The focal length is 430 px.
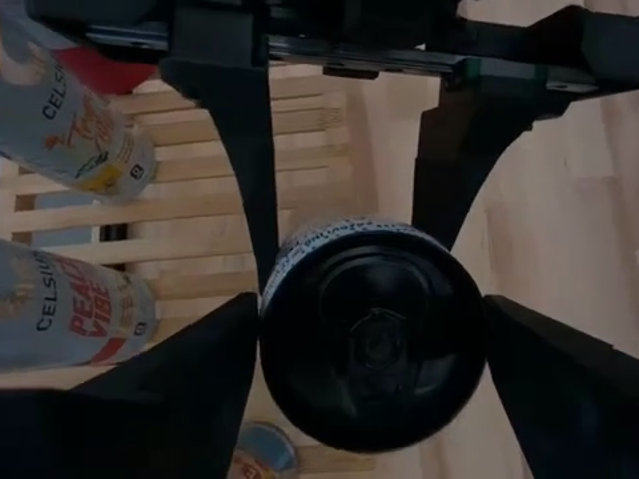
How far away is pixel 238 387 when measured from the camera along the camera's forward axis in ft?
0.277

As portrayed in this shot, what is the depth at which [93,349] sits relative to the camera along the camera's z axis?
0.707 ft

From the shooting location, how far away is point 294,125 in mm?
290

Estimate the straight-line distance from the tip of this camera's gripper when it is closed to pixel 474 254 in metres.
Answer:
0.341

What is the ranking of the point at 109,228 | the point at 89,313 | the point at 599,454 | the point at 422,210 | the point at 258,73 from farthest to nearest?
the point at 109,228, the point at 89,313, the point at 422,210, the point at 258,73, the point at 599,454

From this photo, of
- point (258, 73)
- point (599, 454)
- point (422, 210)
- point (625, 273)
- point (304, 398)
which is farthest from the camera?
point (625, 273)

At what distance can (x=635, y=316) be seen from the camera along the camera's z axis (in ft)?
1.281

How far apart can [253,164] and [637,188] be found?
0.450m

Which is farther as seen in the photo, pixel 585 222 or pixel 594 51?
pixel 585 222

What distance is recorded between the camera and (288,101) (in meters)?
0.296

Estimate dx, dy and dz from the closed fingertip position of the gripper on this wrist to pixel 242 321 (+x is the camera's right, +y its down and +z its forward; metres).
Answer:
(-0.031, -0.004, -0.023)

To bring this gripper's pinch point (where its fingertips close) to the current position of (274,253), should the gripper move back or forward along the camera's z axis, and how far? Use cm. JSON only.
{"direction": "forward", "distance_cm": 2.4}

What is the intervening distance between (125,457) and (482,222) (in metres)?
0.424

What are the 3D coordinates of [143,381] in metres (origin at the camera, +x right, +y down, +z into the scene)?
(-0.025, 0.020, 0.062)

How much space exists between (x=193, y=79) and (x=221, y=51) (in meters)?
0.010

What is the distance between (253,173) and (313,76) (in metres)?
0.198

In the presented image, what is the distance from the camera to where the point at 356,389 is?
9.1 cm

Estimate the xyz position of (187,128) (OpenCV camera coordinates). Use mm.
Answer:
(-90, -76, 298)

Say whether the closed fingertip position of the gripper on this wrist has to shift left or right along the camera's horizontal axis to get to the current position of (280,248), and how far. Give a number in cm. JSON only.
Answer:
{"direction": "left", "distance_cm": 2.8}

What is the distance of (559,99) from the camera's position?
123mm

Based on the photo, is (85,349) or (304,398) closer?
(304,398)

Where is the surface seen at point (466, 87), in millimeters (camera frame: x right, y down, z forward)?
(45, -46, 128)

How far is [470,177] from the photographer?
134 millimetres

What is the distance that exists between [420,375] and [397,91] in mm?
429

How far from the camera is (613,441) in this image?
62mm

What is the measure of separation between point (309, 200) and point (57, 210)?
0.168 metres

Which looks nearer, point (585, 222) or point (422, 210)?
point (422, 210)
